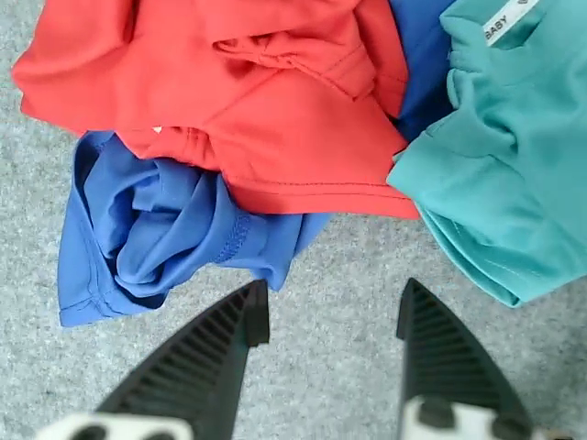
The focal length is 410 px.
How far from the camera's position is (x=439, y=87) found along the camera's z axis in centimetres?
20.6

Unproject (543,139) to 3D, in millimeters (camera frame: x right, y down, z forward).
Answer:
(108, -35, 178)

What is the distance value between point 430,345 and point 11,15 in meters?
0.286

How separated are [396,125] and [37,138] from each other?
21.4 centimetres

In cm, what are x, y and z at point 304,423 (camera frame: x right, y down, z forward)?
(0.8, 13.1, 26.9)

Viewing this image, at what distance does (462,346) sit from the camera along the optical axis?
0.317ft

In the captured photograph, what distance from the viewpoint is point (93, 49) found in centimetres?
19.1

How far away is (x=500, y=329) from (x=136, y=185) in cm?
21.4

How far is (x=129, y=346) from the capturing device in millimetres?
275

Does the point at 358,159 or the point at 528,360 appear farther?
the point at 528,360

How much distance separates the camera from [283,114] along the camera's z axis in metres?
0.186

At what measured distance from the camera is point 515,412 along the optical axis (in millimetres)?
77

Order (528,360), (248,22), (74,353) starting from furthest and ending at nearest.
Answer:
(74,353) → (528,360) → (248,22)

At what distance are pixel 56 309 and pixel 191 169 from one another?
160 millimetres

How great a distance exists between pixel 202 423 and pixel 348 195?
0.149 metres

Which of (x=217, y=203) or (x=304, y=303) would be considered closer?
(x=217, y=203)

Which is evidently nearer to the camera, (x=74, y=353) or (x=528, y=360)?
(x=528, y=360)

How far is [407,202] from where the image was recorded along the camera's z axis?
0.220 meters

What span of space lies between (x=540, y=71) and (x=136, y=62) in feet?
0.606

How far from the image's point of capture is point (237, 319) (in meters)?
0.111

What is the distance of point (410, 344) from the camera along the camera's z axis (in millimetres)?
101

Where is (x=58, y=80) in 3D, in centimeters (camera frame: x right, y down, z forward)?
(-11.6, -7.0, 20.6)

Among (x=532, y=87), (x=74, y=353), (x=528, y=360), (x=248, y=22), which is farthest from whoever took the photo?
(x=74, y=353)
